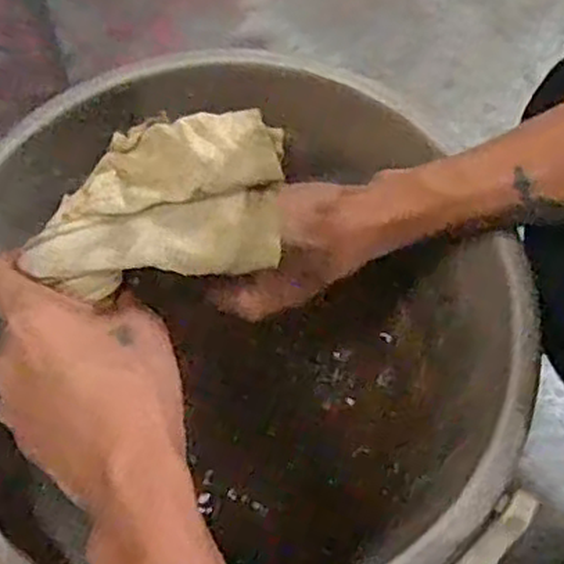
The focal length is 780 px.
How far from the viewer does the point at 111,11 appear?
854mm

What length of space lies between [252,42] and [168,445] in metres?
0.583

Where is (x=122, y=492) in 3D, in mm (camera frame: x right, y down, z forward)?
(-63, 83, 302)

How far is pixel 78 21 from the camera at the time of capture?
84.6 centimetres

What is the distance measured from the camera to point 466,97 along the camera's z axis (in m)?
0.801

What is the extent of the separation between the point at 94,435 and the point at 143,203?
0.334 ft

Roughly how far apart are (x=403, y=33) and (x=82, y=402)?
625mm

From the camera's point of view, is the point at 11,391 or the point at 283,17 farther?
the point at 283,17

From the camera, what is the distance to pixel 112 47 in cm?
83.8

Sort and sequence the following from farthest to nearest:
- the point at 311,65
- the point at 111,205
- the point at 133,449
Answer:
1. the point at 311,65
2. the point at 111,205
3. the point at 133,449

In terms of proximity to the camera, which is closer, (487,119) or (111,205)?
(111,205)

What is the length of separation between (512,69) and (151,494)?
2.145ft

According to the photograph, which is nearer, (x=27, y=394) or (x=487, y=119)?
(x=27, y=394)

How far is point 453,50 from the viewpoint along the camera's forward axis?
0.816 m

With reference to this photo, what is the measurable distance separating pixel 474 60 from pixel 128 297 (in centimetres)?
56.5

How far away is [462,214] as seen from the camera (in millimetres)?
368

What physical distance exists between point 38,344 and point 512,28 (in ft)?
2.186

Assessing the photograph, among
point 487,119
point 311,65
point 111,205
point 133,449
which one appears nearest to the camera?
point 133,449

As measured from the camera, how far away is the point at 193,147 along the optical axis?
32.4 cm

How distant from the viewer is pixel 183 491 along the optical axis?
1.003 ft

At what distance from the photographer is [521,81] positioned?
2.629 feet

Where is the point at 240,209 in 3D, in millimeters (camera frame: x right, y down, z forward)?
(-18, -31, 330)

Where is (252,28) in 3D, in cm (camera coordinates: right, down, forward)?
(-3.0, -26.2, 80.9)
